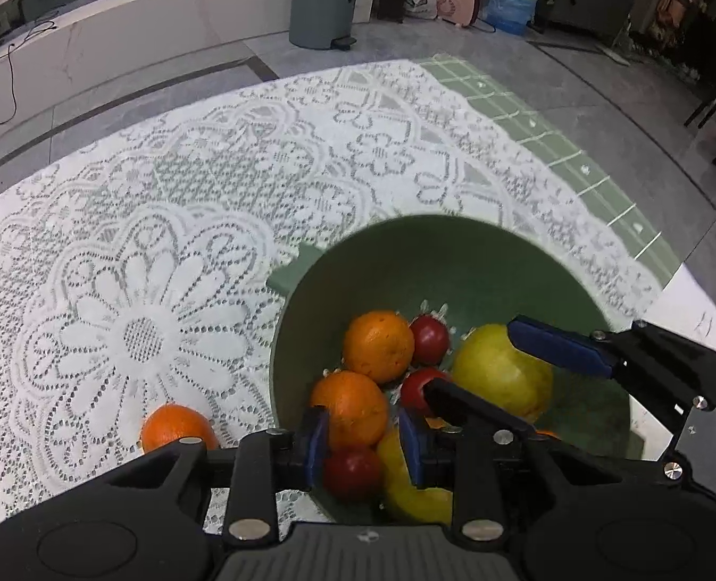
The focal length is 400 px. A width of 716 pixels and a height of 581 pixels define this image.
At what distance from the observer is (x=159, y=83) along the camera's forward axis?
113.6cm

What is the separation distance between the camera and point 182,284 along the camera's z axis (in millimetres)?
275

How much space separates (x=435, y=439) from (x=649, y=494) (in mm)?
64

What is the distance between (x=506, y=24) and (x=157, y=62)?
186.5cm

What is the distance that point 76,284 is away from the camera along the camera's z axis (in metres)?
0.26

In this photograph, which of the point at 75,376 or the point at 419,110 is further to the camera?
the point at 419,110

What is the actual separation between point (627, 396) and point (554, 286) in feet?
0.28

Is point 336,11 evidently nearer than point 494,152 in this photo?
No

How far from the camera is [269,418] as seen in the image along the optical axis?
234 mm

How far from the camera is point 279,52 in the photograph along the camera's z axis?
1.30 m

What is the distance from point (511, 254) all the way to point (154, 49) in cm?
154.7

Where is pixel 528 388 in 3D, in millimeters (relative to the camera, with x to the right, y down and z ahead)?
(94, 53, 200)

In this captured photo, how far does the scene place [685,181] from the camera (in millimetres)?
1356

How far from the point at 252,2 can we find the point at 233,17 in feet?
0.31

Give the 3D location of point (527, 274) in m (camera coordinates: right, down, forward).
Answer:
(0.109, -0.012, 0.239)

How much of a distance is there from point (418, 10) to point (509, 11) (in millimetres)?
590

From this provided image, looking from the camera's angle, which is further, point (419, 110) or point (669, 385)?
point (419, 110)

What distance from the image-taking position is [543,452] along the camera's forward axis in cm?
8.3

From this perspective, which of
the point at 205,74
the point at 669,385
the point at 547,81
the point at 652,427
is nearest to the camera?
the point at 669,385

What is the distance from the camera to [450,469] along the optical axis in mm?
97

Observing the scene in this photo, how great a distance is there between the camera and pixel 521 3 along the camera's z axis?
5.544 ft

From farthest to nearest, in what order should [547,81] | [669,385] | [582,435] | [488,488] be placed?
[547,81], [582,435], [669,385], [488,488]

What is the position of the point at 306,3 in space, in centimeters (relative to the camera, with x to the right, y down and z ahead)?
(-19.8, -108.0, 119.6)
